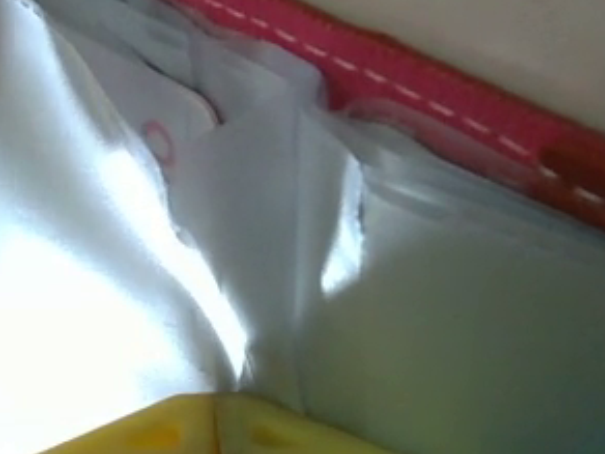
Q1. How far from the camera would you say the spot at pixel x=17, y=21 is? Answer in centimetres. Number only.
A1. 8.0

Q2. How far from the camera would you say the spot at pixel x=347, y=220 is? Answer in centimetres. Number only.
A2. 6.7

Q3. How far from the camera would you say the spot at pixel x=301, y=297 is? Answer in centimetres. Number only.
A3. 7.6

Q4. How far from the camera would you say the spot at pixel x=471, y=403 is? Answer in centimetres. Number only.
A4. 6.9

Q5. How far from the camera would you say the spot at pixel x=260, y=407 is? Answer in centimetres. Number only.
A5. 8.8

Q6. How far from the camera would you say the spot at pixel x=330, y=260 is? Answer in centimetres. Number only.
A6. 7.1

